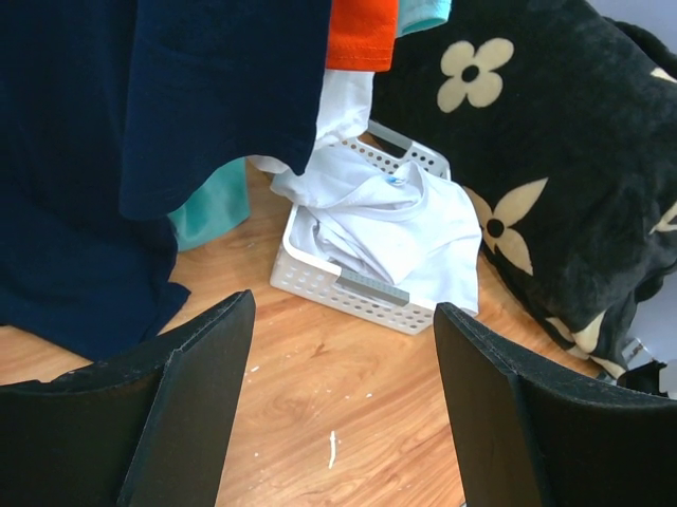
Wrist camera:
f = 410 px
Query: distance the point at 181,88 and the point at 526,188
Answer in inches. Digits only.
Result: 18.4
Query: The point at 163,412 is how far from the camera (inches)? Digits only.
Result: 3.1
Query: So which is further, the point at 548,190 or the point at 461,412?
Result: point at 548,190
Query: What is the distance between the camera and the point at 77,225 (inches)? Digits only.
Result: 14.1
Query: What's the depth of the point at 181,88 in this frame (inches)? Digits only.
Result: 8.0
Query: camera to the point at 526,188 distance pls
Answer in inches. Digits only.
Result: 21.4
